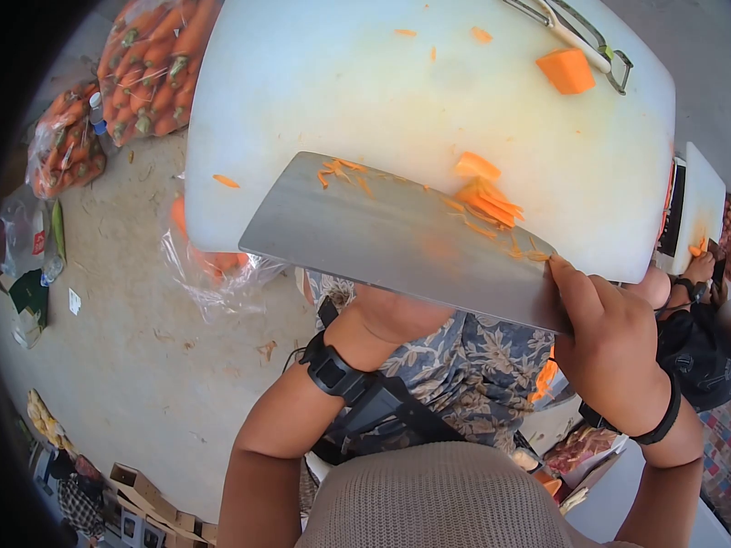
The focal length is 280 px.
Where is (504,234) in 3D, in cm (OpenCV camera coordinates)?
(9.2, -2.8, 17.0)

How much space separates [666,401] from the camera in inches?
4.01

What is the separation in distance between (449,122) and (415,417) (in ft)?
0.980

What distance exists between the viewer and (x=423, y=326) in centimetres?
17.9

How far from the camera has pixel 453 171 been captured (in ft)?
0.644

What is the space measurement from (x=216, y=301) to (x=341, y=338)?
0.299 m

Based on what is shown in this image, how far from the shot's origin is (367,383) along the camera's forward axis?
239 mm

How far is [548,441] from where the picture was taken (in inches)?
43.37

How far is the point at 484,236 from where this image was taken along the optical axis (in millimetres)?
160

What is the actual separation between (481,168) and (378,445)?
1.018 feet

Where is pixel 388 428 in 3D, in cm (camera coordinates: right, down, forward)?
(2.1, 18.0, 29.2)

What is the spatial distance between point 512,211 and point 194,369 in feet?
2.900

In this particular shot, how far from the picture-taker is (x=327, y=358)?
9.20 inches

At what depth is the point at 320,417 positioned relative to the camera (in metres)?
0.247

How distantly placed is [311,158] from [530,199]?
18.2 centimetres

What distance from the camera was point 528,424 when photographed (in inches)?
40.97

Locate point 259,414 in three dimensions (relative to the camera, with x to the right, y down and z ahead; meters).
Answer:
(-0.114, 0.137, 0.245)

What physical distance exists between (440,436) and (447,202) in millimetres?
260
